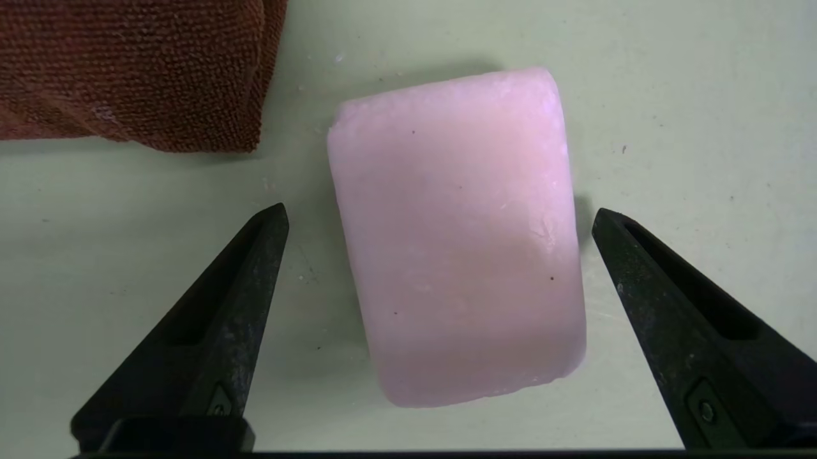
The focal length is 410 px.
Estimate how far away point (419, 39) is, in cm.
12.1
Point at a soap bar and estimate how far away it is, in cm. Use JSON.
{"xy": [456, 236], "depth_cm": 10.3}
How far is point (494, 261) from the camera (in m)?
0.10
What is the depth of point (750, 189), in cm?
13.3
